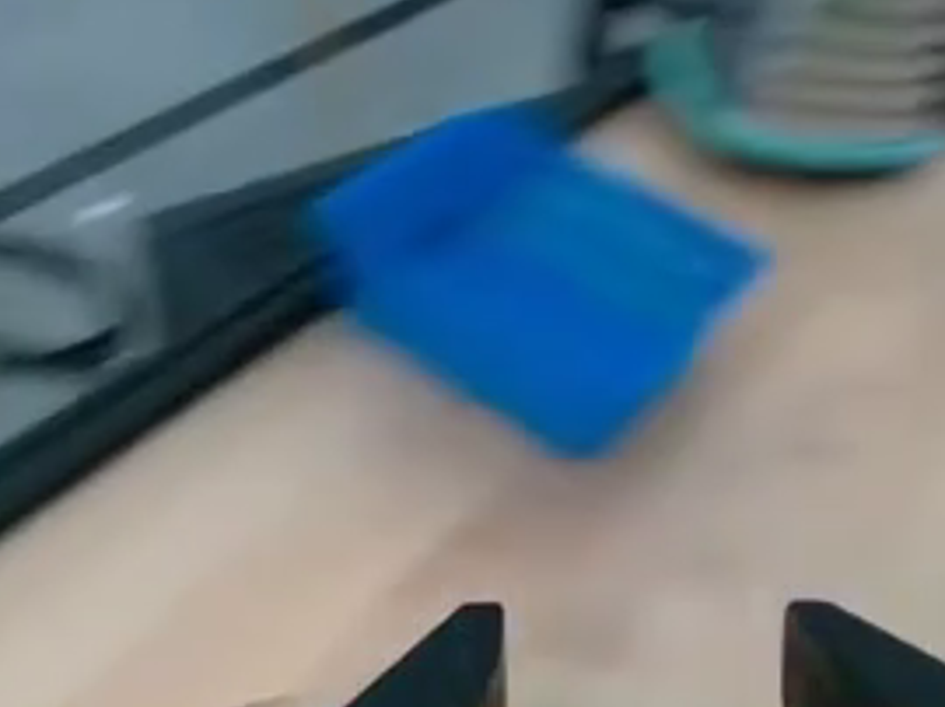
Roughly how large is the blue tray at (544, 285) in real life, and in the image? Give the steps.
Actual size ≈ 15.7 cm
Edge pixels: (369, 168), (683, 367)
Size in the image = √((683 − 369)² + (367 − 168)²) = 372 px
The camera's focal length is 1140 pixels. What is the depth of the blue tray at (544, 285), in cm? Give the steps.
Distance from the camera = focal length × actual size ÷ size in the image = 1140 × 15.7 ÷ 372 = 48.1 cm
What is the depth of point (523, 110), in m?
0.598
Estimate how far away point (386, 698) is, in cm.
8.4
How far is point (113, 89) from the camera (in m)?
2.034
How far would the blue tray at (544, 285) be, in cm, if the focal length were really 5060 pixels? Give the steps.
Distance from the camera = focal length × actual size ÷ size in the image = 5060 × 15.7 ÷ 372 = 213.6 cm
